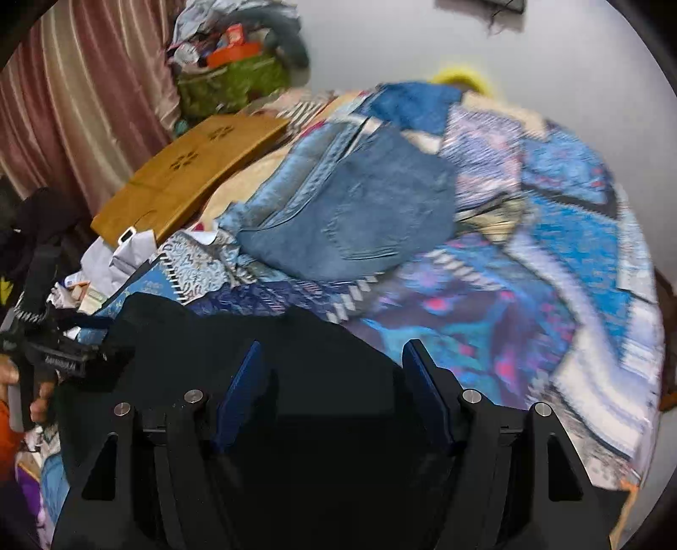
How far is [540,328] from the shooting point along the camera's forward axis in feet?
0.576

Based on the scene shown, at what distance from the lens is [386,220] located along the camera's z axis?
33.1 centimetres

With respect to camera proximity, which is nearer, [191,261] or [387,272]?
[387,272]

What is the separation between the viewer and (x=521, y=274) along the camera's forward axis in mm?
190

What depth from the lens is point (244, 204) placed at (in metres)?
0.339

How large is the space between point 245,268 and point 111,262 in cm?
26.0

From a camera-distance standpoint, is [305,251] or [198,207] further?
[198,207]

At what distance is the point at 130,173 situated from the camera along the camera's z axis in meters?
1.035

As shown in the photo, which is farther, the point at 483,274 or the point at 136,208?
the point at 136,208

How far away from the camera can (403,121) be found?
0.444 m

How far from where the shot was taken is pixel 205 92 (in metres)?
1.041

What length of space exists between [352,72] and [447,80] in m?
0.516

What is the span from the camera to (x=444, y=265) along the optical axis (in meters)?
0.213

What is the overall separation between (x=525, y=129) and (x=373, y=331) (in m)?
0.570

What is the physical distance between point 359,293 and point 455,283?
0.268 ft

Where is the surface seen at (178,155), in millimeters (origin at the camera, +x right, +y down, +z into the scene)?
(-391, -321, 529)

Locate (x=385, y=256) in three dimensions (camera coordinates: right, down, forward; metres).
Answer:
(0.061, -0.028, 0.289)
